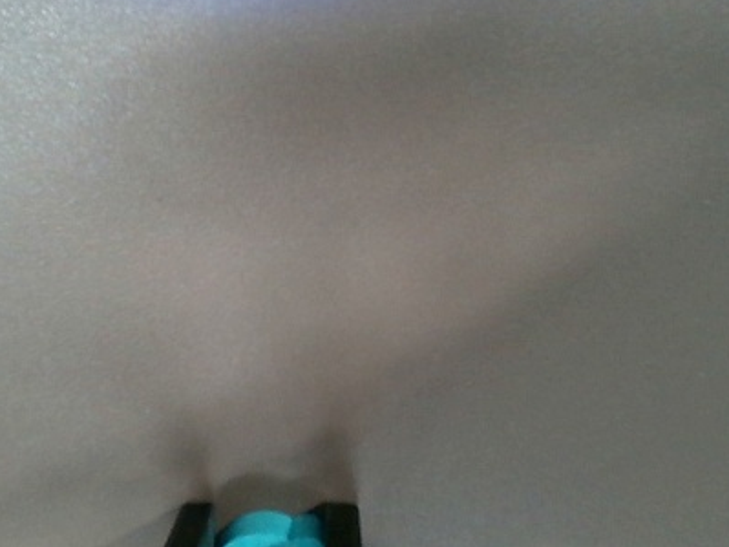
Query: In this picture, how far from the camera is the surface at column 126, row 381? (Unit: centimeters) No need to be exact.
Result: 14
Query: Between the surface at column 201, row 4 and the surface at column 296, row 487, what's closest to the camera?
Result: surface at column 201, row 4
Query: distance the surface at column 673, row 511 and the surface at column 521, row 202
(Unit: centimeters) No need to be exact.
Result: 8
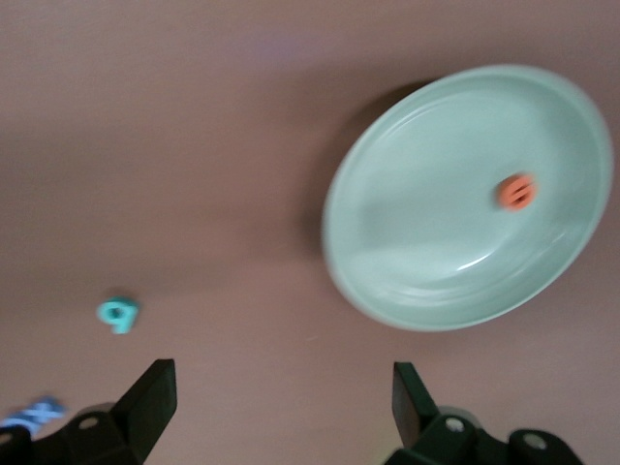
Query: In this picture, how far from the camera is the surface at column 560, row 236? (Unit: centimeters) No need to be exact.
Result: 28
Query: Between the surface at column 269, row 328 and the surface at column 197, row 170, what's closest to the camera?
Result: surface at column 197, row 170
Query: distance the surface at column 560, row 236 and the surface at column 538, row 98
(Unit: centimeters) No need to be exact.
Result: 11
